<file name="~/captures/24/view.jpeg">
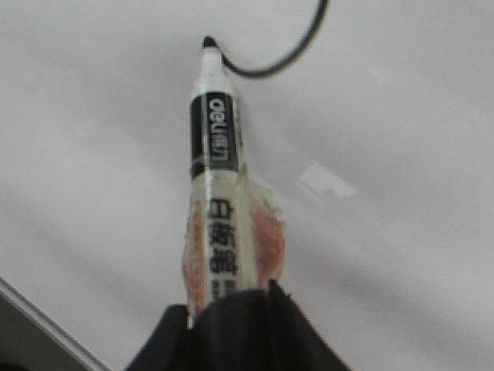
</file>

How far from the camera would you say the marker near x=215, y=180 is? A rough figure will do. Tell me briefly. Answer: About 13 centimeters.
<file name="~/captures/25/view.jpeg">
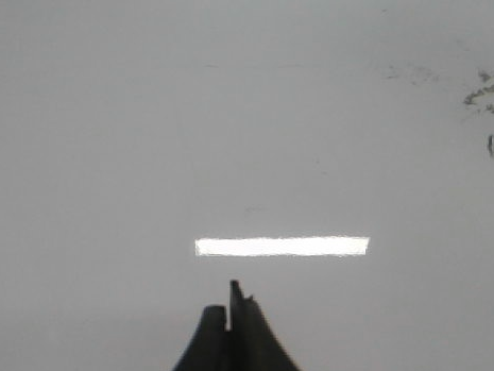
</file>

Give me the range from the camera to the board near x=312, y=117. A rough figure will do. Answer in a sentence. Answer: Its depth is about 35 centimeters.
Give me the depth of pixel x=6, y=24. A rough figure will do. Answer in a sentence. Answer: That's 36 centimeters.
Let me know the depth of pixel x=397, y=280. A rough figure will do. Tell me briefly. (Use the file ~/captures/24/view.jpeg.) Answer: Looks like 19 centimeters.
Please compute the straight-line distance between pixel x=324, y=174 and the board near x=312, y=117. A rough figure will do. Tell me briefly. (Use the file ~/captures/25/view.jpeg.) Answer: ~4 centimeters
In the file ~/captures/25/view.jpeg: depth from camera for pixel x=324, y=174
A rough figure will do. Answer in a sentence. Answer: The camera is 34 centimeters from pixel x=324, y=174.
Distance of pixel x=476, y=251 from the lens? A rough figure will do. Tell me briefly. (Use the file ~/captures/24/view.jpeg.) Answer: 16 centimeters or so.
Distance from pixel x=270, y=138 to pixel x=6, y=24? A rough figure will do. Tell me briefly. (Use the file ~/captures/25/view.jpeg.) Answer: Looks like 20 centimeters.
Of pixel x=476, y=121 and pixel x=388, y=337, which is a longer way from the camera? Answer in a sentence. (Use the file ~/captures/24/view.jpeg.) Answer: Pixel x=388, y=337 is the more distant one.
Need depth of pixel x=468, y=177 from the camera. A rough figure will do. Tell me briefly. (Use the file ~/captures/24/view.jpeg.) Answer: Estimated at 15 centimeters.
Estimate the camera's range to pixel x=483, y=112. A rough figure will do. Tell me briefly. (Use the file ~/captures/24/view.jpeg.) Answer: Estimated at 14 centimeters.
